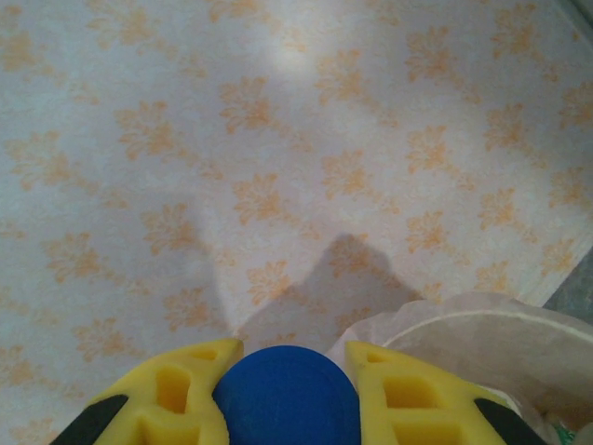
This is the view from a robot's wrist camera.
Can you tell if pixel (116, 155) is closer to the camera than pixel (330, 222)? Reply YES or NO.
YES
